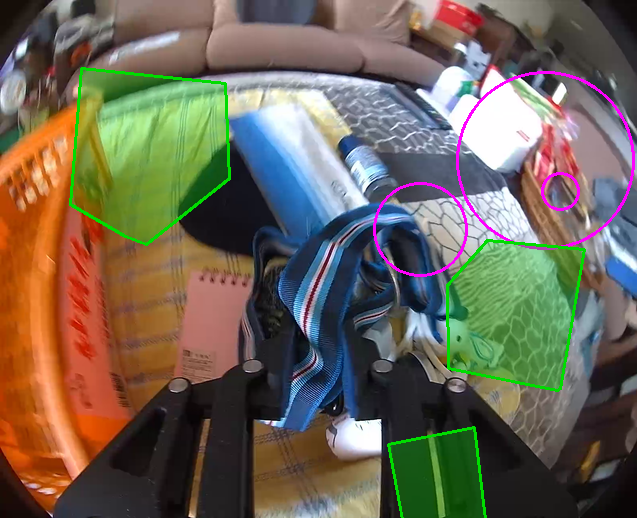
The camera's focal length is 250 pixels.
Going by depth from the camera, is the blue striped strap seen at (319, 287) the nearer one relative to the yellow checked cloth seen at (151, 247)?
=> Yes.
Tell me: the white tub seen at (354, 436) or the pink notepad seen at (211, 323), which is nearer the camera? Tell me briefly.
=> The white tub, I think.
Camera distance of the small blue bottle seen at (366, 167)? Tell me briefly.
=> Close to 24.2cm.
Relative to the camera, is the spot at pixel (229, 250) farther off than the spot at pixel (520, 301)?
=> No.
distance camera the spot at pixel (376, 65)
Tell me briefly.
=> I'd say 82.8cm.
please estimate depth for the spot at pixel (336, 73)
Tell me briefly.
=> Approximately 81.2cm.
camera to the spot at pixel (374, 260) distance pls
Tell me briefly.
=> It's roughly 15.0cm from the lens.
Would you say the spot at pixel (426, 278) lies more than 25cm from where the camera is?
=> No.
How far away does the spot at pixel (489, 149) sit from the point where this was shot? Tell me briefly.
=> Approximately 37.1cm.
